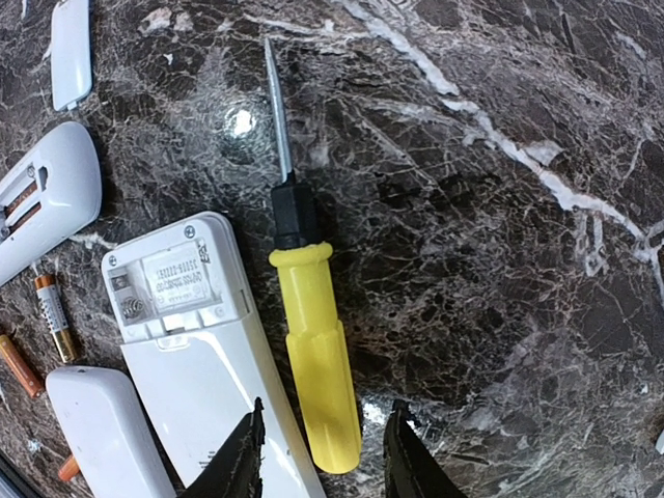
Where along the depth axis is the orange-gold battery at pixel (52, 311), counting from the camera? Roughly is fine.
5 inches
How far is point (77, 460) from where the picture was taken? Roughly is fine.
5 inches
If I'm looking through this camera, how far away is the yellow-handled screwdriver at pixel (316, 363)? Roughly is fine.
4 inches
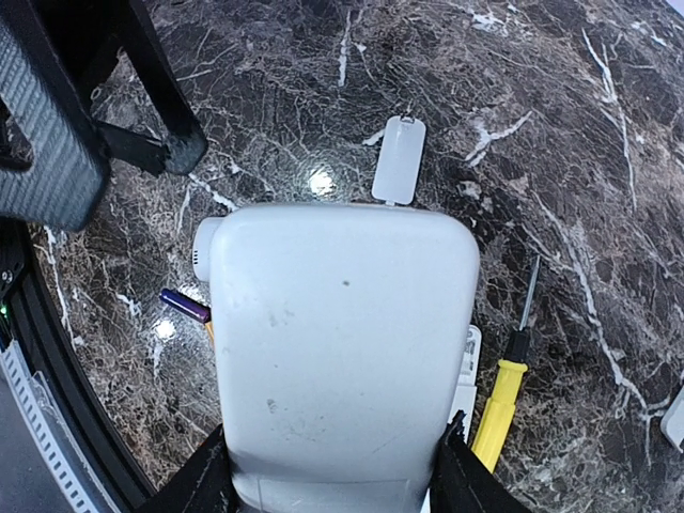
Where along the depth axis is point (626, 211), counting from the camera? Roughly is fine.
8 inches
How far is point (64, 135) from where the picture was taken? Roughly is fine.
2 inches
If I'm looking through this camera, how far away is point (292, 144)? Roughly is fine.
10 inches
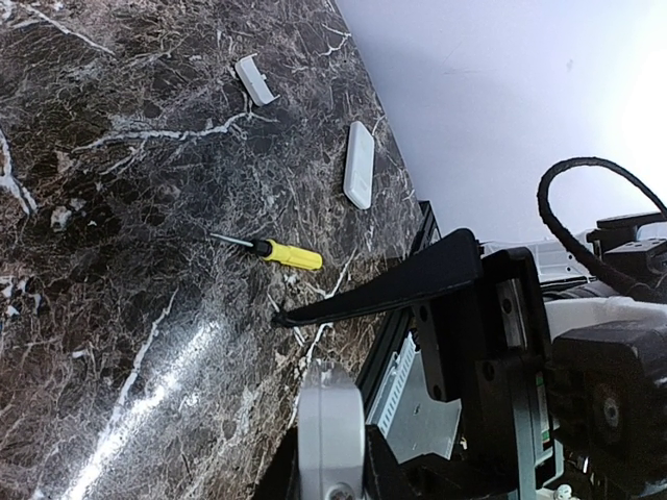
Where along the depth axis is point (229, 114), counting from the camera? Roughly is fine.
12 inches
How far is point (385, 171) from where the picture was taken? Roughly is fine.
24 inches
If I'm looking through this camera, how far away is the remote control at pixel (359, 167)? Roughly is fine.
19 inches
